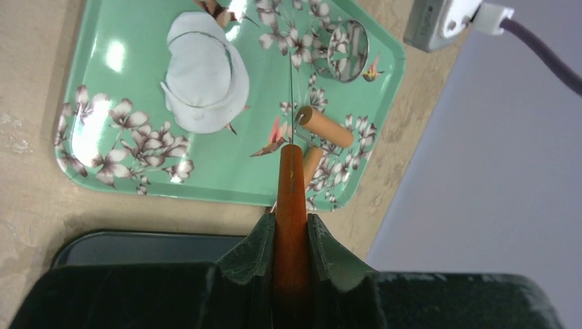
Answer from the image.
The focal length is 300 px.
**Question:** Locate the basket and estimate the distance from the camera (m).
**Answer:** not in the image

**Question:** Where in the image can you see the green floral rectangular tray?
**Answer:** (219, 164)

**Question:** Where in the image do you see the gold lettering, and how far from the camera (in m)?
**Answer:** not in this picture

